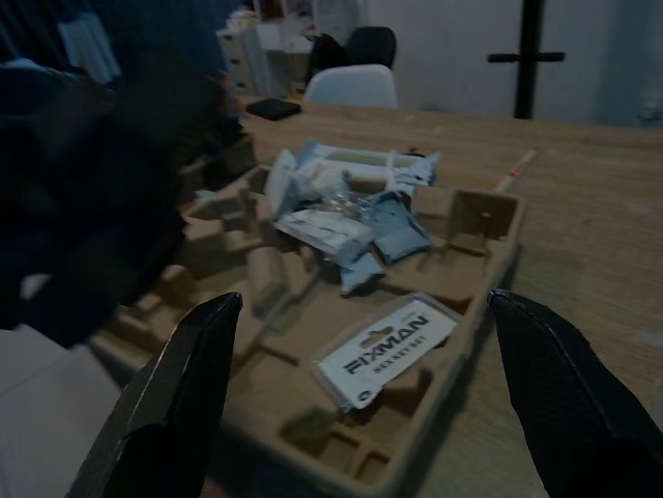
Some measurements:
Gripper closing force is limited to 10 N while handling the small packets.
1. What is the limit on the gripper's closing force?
10 N
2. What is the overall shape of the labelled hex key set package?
rectangular with rounded corners
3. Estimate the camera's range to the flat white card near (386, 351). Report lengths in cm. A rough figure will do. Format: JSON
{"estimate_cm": 30}
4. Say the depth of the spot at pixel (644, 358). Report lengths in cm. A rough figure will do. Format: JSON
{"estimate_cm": 28}
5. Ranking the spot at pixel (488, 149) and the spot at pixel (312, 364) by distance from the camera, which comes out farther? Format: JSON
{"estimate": "spot at pixel (488, 149)"}
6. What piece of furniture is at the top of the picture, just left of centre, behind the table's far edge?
a white chair
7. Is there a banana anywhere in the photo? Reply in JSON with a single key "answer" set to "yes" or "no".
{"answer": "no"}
